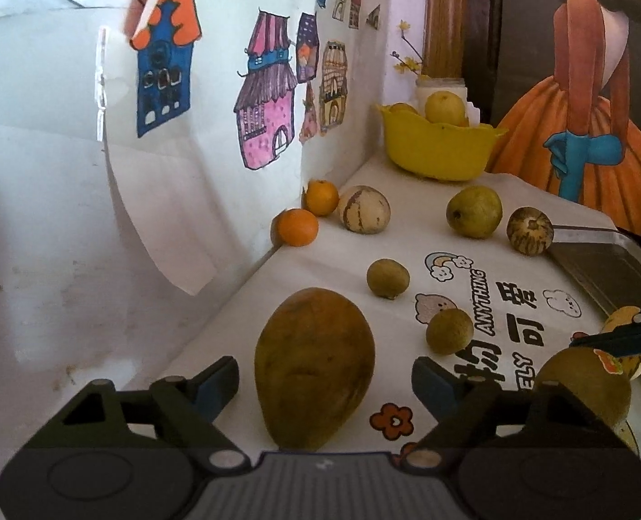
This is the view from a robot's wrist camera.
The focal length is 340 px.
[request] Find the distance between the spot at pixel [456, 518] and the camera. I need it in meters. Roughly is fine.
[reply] 0.04 meters
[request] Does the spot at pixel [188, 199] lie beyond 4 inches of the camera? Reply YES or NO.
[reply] YES
